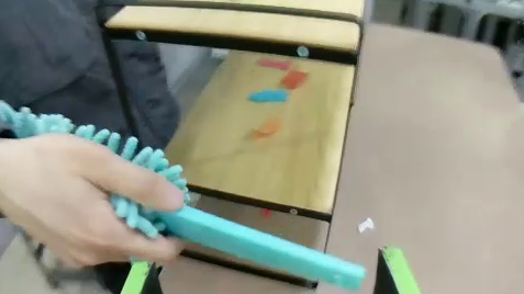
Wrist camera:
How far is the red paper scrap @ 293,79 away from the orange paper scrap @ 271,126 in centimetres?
roughly 10.5 cm
